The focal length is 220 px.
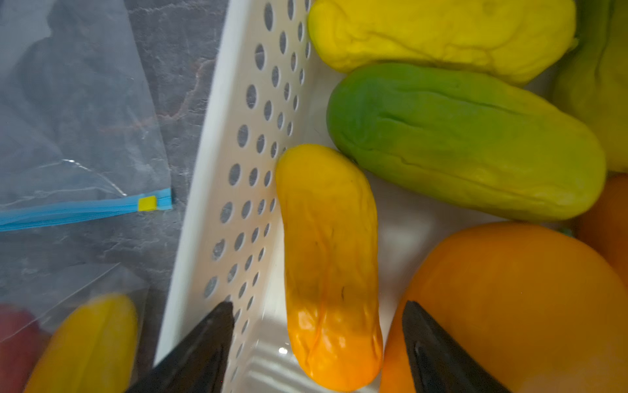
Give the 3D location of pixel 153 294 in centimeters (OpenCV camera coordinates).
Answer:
(-12.7, 7.5, 17.3)

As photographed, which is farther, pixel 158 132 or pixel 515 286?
pixel 158 132

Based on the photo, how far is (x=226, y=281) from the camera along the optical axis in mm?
98

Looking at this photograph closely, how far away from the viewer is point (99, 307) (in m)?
0.153

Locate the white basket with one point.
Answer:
(237, 136)

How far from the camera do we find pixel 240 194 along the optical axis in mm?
90

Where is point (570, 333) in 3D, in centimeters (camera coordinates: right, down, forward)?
(8.4, 4.4, 7.2)

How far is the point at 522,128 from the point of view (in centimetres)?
9.0

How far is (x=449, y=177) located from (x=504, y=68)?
0.052 m

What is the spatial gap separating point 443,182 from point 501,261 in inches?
1.41

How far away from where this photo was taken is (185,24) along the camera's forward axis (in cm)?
16.7

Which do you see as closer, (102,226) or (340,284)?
(340,284)

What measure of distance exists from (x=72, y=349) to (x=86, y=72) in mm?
192

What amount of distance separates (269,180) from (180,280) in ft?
0.188

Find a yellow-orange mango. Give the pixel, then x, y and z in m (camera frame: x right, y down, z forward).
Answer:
[327, 254], at (0.006, 0.026, 0.098)

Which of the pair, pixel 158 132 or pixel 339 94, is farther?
pixel 158 132

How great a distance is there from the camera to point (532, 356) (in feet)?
0.240

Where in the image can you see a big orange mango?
(509, 307)

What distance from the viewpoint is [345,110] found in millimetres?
109

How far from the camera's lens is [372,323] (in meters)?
0.100
